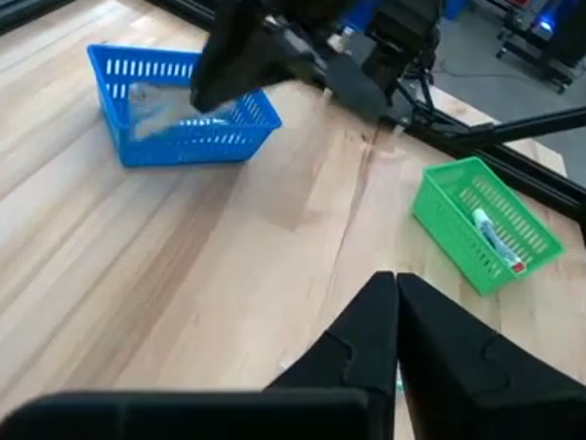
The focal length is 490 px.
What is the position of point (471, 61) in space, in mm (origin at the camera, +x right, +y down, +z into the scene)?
(1252, -1113, 3314)

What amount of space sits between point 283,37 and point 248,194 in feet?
0.658

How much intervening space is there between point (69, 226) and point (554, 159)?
731 millimetres

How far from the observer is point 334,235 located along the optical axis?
487mm

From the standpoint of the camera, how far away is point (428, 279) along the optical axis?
1.609 feet

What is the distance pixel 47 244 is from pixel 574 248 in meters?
0.612

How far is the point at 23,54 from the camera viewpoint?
50.8 centimetres

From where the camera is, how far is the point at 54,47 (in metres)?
0.531

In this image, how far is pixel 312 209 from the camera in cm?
50.2

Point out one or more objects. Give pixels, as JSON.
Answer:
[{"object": "blue basket", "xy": [183, 107]}]

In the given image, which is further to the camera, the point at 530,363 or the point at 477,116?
the point at 477,116

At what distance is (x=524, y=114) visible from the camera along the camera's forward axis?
303.2 cm

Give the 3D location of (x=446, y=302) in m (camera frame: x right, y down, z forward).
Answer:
(0.028, 0.015, 0.085)

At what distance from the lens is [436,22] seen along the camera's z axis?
54.8cm

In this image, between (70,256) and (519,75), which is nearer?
(70,256)

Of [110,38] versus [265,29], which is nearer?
[265,29]

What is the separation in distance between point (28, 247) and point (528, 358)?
0.379 m

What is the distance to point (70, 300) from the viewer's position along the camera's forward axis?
35.8 cm
